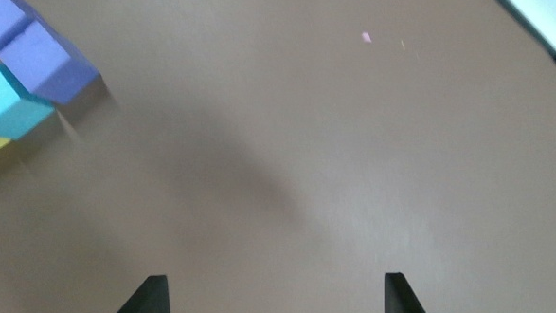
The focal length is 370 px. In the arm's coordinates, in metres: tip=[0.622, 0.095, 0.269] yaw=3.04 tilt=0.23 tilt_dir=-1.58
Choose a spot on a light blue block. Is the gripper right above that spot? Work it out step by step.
Light blue block: at (20, 110)
Spot straight below the gripper: (296, 221)
Offset right in the image ≈ -0.310 m
Offset up in the image ≈ 0.132 m
Image right, in the arm's axes = (cos(yaw), sin(yaw)) = (cos(3.04), sin(3.04)) = (-0.995, 0.101)
Image up, in the arm's axes = (-sin(yaw), cos(yaw)) = (-0.101, -0.995)
Move = offset right · image right + offset up · image up = -0.310 · (-0.995, 0.101) + 0.132 · (-0.101, -0.995) = (0.295, -0.163) m
Target = tip + move = (0.622, 0.095) + (0.295, -0.163) = (0.917, -0.068) m
Length of the move = √(0.295² + (-0.163)²) = 0.337 m
Lined up (within 0.02 m)? 0.337 ≥ 0.02, so no
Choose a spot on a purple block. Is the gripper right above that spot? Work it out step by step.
Purple block: at (44, 60)
Spot straight below the gripper: (296, 221)
Offset right in the image ≈ -0.273 m
Offset up in the image ≈ 0.183 m
Image right, in the arm's axes = (cos(yaw), sin(yaw)) = (cos(3.04), sin(3.04)) = (-0.995, 0.101)
Image up, in the arm's axes = (-sin(yaw), cos(yaw)) = (-0.101, -0.995)
Move = offset right · image right + offset up · image up = -0.273 · (-0.995, 0.101) + 0.183 · (-0.101, -0.995) = (0.253, -0.210) m
Target = tip + move = (0.622, 0.095) + (0.253, -0.210) = (0.875, -0.115) m
Length of the move = √(0.253² + (-0.210)²) = 0.329 m
Lined up (within 0.02 m)? 0.329 ≥ 0.02, so no
